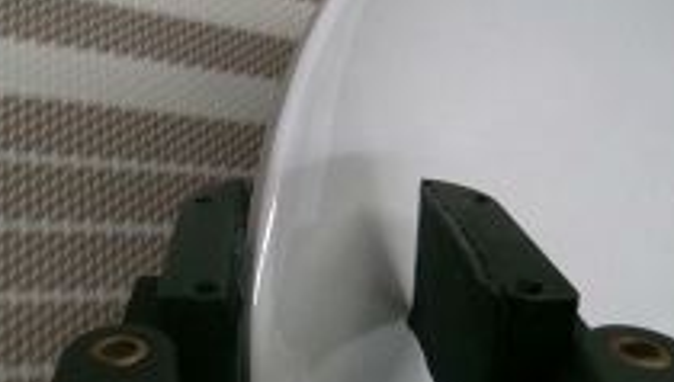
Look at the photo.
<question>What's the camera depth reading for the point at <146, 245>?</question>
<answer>about 0.133 m</answer>
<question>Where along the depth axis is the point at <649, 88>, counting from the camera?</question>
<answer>about 0.189 m</answer>
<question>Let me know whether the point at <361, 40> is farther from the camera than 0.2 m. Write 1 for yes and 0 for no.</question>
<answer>0</answer>
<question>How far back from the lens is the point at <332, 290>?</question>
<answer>about 0.099 m</answer>
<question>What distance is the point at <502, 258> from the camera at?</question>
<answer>about 0.083 m</answer>
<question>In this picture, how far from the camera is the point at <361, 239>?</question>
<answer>about 0.110 m</answer>
